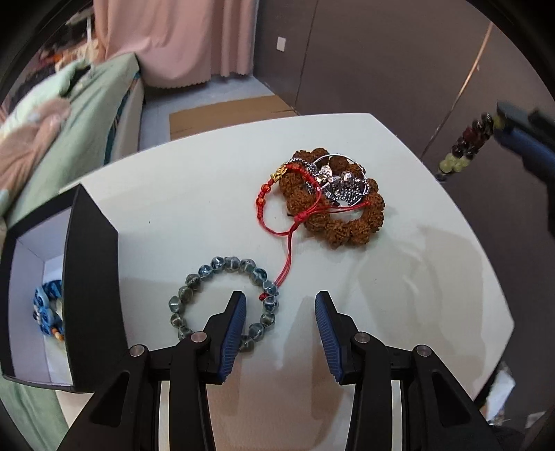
For the white bench at 194,194 and the point at 389,294, whose distance to the camera is larger?
Answer: the white bench at 194,194
Which one is closer up, the point at 170,271 or the point at 294,377?
Answer: the point at 294,377
More than 150 cm between the camera and the point at 291,91?
Answer: no
